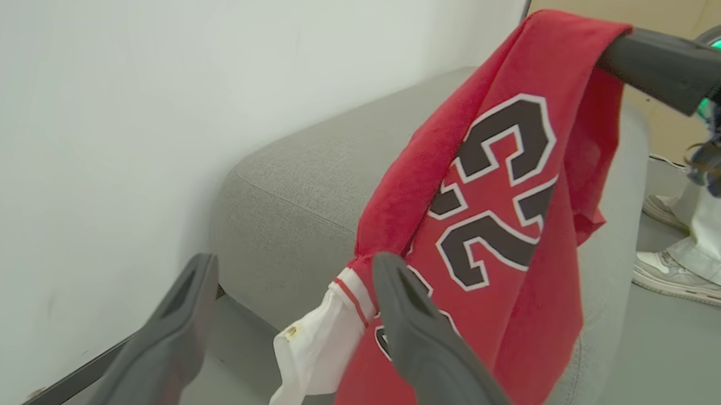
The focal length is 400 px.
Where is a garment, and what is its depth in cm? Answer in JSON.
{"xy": [498, 160], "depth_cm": 19.8}
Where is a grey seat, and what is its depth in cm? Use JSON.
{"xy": [297, 189], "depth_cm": 54.6}
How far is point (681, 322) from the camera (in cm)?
84.6
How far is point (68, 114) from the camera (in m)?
0.463
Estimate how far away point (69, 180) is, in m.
0.496
